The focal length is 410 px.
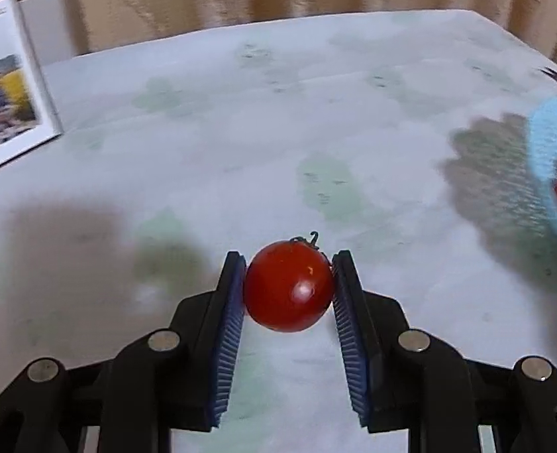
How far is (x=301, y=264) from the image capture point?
11.0cm

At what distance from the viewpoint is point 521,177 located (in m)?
0.290

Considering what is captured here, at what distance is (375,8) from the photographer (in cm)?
63.6

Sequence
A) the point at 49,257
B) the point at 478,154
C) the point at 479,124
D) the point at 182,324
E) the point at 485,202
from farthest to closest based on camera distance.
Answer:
the point at 479,124
the point at 478,154
the point at 485,202
the point at 49,257
the point at 182,324

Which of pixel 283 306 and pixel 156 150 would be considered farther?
pixel 156 150

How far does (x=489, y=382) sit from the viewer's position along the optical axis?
7.2 centimetres

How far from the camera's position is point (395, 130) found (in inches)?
13.04

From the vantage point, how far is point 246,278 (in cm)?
11.5

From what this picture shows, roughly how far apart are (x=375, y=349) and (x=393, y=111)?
12.22 inches

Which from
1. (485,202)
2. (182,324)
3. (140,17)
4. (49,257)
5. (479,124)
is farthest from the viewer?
(140,17)

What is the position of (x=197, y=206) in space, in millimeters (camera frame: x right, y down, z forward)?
(-57, -13, 282)

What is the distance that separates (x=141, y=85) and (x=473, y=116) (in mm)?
333

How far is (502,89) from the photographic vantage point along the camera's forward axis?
1.241 feet

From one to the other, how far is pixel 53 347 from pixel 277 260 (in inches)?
6.99

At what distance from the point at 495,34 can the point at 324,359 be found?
51.0cm

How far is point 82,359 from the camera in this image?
0.677 ft

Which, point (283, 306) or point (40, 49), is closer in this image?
point (283, 306)

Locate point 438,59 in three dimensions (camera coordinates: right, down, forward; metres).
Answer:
(0.186, -0.187, 0.415)

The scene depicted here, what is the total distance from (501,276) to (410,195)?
8.9cm

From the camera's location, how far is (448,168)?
0.301 metres

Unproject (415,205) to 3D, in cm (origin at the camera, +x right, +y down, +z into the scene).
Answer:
(9.7, -1.3, 27.6)

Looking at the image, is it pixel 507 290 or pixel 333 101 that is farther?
pixel 333 101

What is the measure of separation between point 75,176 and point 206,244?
5.33 inches
